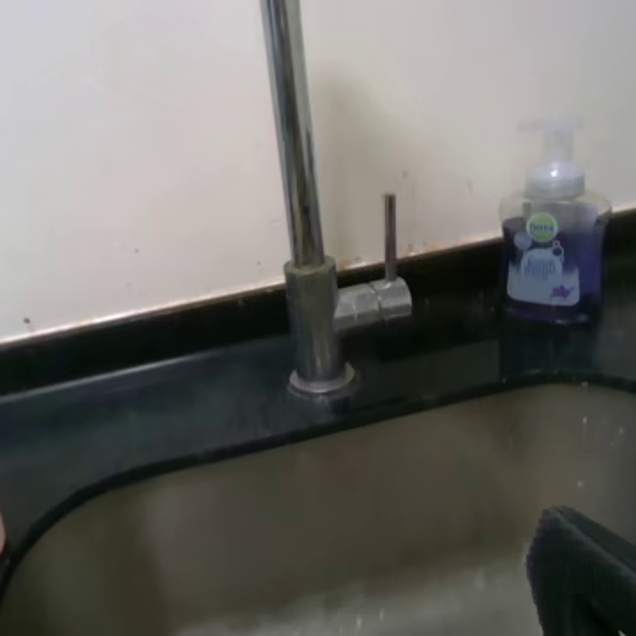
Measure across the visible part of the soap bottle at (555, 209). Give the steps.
Physical size ≈ 17.1 cm
Edge pixels: (555, 119), (555, 322)
Apparent size = 322 - 119 = 203 px
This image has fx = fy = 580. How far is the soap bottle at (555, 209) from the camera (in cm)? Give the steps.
Depth = focal length · physical size / apparent size = 580 · 17.1 / 203 = 48.9 cm
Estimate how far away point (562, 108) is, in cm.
53.3
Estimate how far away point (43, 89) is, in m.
0.43
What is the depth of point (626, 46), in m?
0.52
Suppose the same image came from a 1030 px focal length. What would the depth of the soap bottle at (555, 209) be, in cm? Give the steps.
Depth = focal length · physical size / apparent size = 1030 · 17.1 / 203 = 86.8 cm
